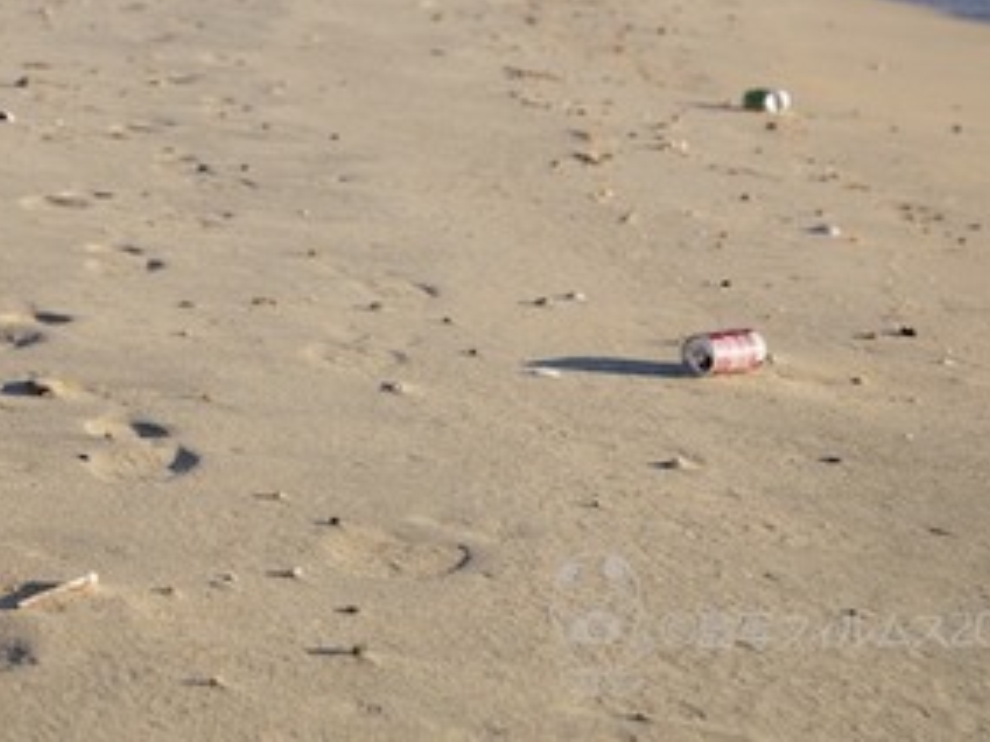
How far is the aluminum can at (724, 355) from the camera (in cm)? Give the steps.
Endpoints: (679, 355), (768, 348)
Real size ≈ 20.7 cm
Size in pixels = √((768 − 679)² + (355 − 348)²) = 89 px
Focal length ≈ 1850 px
Distance from the camera = focal length × real size ÷ size in pixels = 1850 × 20.7 ÷ 89 = 430.3 cm
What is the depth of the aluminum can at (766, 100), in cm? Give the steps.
Endpoints: (741, 97), (791, 102)
Real size ≈ 21.9 cm
Size in pixels = √((791 − 741)² + (102 − 97)²) = 50 px
Distance from the camera = focal length × real size ÷ size in pixels = 1850 × 21.9 ÷ 50 = 810.3 cm
